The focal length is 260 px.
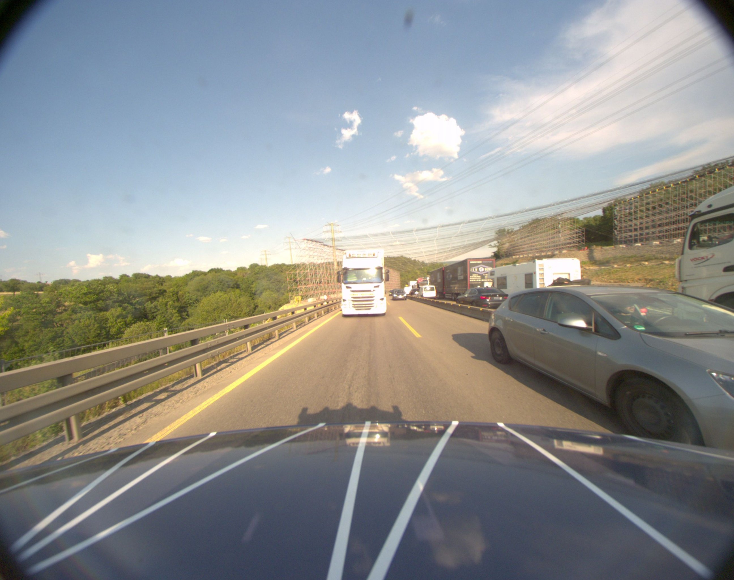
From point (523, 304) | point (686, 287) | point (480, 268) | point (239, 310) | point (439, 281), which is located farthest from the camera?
point (239, 310)

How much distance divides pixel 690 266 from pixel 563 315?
17.2ft

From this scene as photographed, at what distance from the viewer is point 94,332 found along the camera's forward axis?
6958cm

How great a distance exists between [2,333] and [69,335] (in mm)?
10210

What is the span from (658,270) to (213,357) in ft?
312

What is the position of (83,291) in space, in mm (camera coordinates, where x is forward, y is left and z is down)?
(77533, 85855, -389)

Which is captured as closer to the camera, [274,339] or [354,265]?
[274,339]

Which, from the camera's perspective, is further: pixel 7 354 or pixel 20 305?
pixel 20 305

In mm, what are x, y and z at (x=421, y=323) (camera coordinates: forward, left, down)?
(11634, -2396, 1391)

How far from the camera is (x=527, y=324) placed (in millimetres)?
4082

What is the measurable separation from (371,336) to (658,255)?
10570 centimetres

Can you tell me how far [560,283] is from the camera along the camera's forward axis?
12659 millimetres

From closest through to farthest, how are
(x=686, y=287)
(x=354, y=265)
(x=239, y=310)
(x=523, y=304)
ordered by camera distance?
(x=523, y=304)
(x=686, y=287)
(x=354, y=265)
(x=239, y=310)

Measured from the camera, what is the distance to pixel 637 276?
66.1 meters

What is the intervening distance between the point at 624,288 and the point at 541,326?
8509 centimetres

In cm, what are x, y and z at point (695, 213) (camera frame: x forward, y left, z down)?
(662, -840, -203)

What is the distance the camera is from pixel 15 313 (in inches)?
2495

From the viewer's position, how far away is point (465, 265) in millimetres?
23460

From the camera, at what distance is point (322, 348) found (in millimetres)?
7473

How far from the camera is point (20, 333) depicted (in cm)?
6138

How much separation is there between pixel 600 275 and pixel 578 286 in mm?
87798

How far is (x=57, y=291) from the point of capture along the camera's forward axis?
74813mm

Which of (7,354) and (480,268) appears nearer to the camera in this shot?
(480,268)
